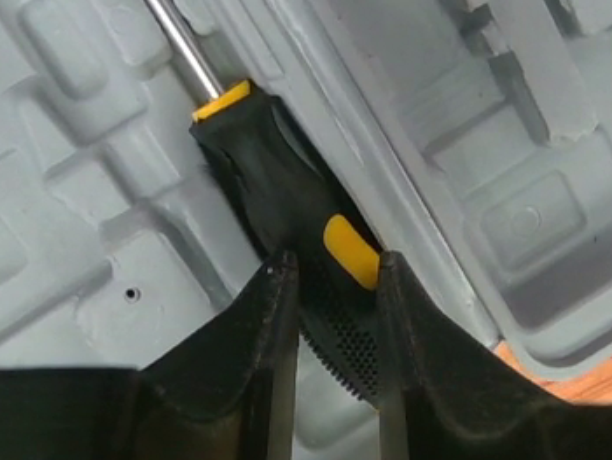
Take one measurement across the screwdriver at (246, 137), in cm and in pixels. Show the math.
Real span ~ 2.0 cm
Edge pixels: (206, 160), (289, 113)
Span in the image = sqrt((289 - 206)**2 + (160 - 113)**2) = 95 px
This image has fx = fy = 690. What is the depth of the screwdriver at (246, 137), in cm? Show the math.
Distance from the camera = focal length * real span / span in the image = 690 * 2.0 / 95 = 14.5 cm
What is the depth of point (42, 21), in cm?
13.7
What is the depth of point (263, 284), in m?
0.120
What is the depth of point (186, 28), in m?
0.135
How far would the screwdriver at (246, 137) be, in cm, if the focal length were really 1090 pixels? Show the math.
Distance from the camera = focal length * real span / span in the image = 1090 * 2.0 / 95 = 22.9 cm
